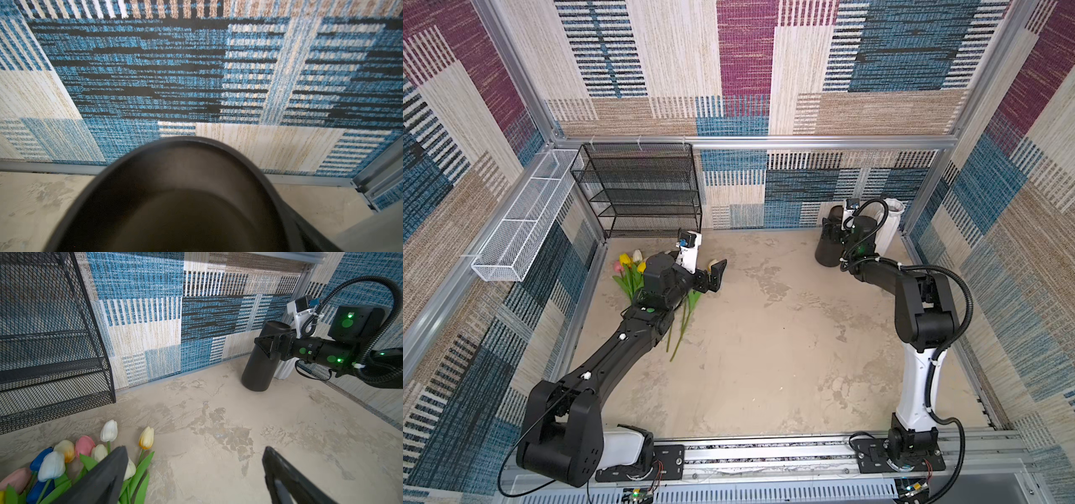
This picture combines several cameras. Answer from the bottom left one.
(1) Lateral offset, tool tip to the black vase @ (x=257, y=374)? Reply in plain English.
Solution: Roughly 8.7 in right for the black vase @ (x=257, y=374).
(2) Lateral offset, tool tip to the flowers @ (x=51, y=464)? Reply in plain English.
Solution: Roughly 9.7 in left for the flowers @ (x=51, y=464).
(3) Along the line the hand is pointing, how far ahead of the fingertips does the black vase @ (x=257, y=374) lie? Reply in plain English.
Solution: 14.2 in from the fingertips.
(4) I'm the arm. In my wrist camera, how far is the flowers @ (x=51, y=464) above or below where I'm pointing? Reply in plain English.
Solution: 6.2 in down.
